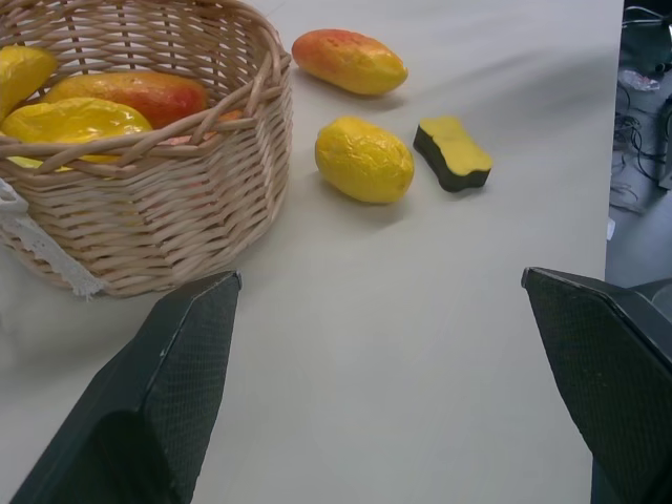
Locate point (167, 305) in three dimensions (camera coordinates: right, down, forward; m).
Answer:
(-0.030, 0.009, 0.074)

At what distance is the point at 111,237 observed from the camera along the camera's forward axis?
0.196 metres

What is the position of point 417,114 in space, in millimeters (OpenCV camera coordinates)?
(75, -129, 384)

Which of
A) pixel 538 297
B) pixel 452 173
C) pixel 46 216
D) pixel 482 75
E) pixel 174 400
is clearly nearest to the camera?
pixel 174 400

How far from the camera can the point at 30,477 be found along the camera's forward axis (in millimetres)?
51

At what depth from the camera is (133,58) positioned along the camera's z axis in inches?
12.45

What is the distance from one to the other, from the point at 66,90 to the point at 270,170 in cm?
17.3

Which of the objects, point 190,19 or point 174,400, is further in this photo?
point 190,19

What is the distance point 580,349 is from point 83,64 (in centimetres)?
36.5

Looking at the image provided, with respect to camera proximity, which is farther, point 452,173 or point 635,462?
point 452,173

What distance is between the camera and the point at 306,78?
1.379 ft

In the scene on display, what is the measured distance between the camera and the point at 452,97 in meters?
0.406

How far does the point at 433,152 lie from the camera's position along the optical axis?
32.3 centimetres

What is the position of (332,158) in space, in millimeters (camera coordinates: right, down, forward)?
(-3, -63, 274)

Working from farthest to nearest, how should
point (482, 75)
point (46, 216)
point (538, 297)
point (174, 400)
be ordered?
point (482, 75) → point (46, 216) → point (538, 297) → point (174, 400)

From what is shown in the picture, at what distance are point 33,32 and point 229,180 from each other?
0.201 metres

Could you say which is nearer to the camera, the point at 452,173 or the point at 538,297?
the point at 538,297

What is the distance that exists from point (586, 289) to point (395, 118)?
0.330 metres

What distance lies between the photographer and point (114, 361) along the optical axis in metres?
0.063

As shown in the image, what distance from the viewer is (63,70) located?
0.300 meters

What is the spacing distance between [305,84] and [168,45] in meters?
0.139

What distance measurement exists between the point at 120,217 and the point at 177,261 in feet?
0.144

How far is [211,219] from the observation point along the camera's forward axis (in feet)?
0.710
